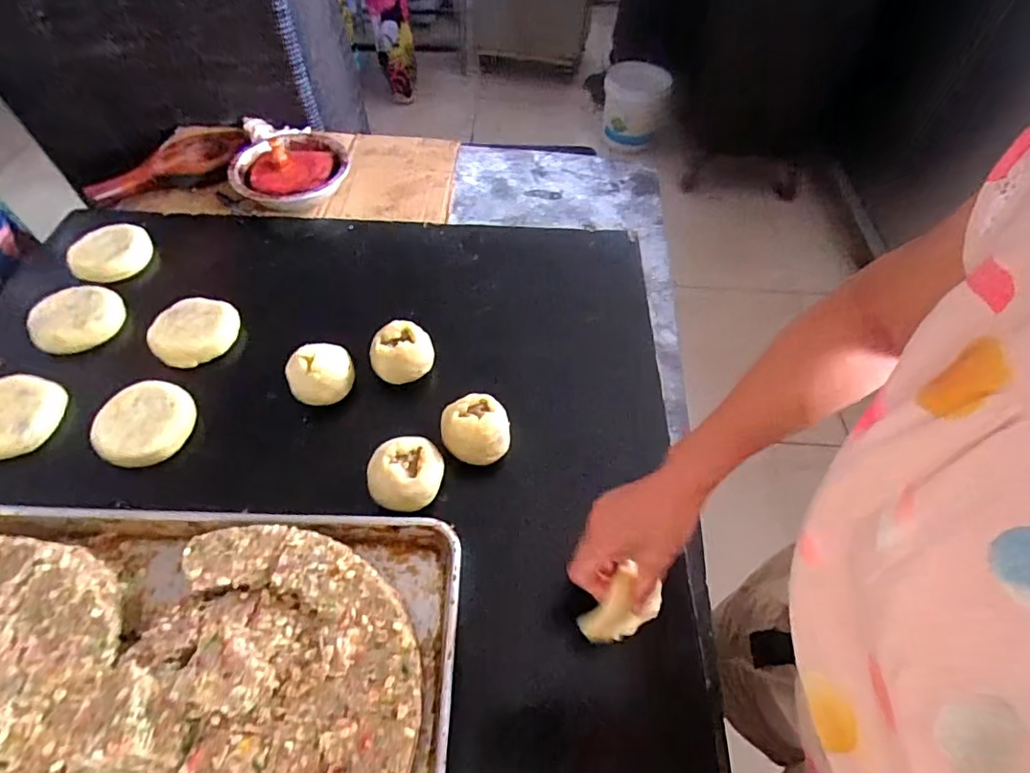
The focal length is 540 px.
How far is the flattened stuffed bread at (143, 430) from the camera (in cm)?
61.7
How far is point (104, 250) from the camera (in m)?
0.764
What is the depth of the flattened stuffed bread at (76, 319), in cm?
69.9
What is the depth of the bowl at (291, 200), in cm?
89.7
